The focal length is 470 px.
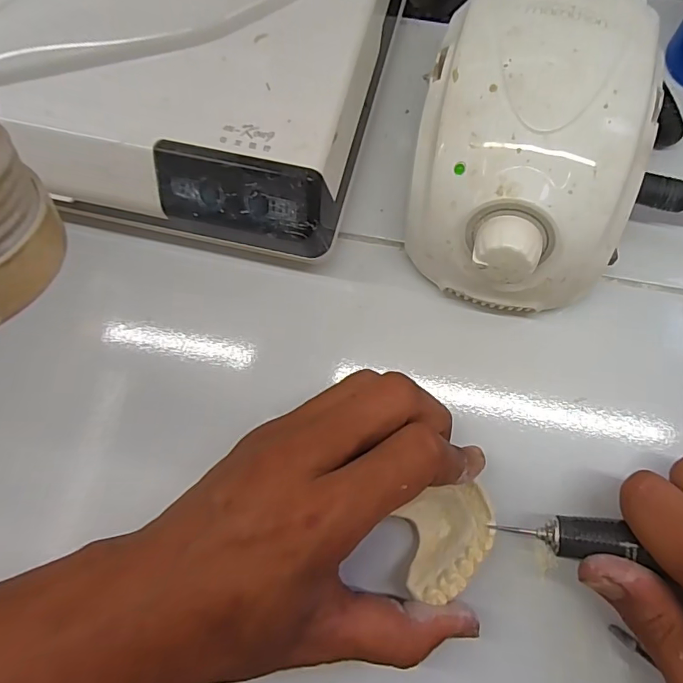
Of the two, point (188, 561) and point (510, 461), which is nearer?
point (188, 561)

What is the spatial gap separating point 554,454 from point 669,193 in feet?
0.46

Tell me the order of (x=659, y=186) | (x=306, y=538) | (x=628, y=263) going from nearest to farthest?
(x=306, y=538)
(x=659, y=186)
(x=628, y=263)

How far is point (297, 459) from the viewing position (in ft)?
0.59

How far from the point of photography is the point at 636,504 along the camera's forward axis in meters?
0.18

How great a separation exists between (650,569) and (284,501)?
0.14 meters

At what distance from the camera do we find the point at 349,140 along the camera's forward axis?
0.23 metres

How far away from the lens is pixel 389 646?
190 millimetres

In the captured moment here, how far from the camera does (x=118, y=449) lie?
1.368 feet

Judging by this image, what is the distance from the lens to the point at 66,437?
383 millimetres

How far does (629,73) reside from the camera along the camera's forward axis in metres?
0.17

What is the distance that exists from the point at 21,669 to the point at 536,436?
0.22 metres

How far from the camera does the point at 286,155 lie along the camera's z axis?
0.20 metres

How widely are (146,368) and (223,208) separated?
0.25 meters

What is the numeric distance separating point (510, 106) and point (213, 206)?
0.14 metres

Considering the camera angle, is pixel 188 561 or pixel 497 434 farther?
pixel 497 434

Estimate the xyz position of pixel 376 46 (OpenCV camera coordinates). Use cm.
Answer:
(2.0, -15.3, 23.4)

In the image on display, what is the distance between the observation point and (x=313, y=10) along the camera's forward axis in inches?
8.51

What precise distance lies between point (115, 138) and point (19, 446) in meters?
0.24

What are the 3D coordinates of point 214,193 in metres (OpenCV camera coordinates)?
(-0.054, -0.067, 0.218)

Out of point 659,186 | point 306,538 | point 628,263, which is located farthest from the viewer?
point 628,263

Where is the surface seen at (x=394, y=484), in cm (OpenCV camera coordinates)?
(2.1, 5.1, 17.1)

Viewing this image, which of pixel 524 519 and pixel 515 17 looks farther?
pixel 524 519
